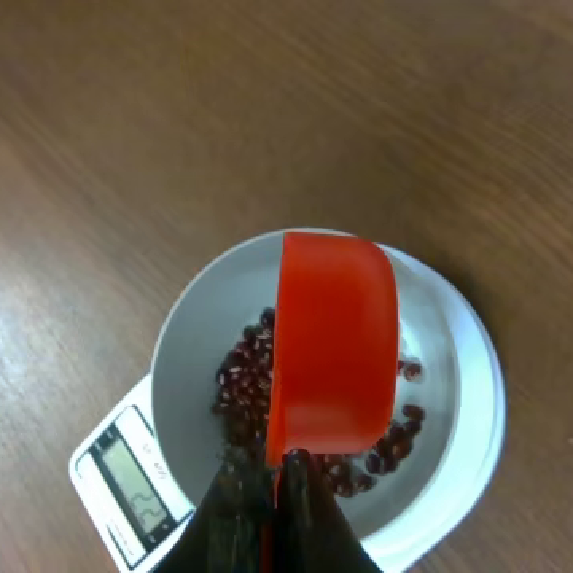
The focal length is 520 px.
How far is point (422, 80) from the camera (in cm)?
30.4
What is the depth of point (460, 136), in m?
0.287
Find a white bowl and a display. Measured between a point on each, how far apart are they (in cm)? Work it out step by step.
White bowl: pixel (400, 516), depth ≈ 16.8 cm
Display: pixel (134, 486), depth ≈ 27.4 cm
Difference in the image plane ≈ 12.0 cm
Depth difference = 27.4 - 16.8 = 10.6 cm
Distance = √(difference in the image plane² + depth difference²) = √(12.0² + 10.6²) = 16.0 cm
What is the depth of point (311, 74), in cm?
33.1
